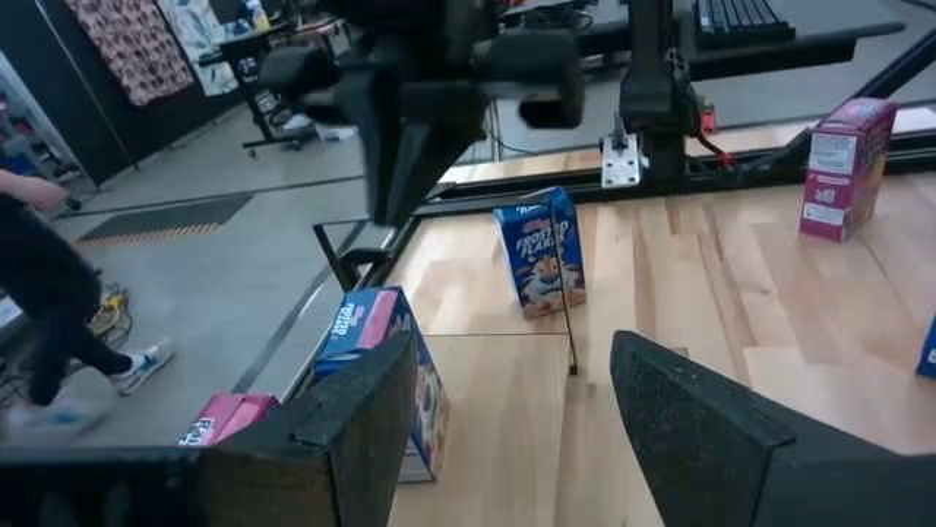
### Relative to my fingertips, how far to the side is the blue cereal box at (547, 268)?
6.4 cm to the right

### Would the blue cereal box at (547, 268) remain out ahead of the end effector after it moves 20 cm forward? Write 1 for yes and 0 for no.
1

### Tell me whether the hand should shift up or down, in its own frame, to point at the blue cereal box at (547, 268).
down

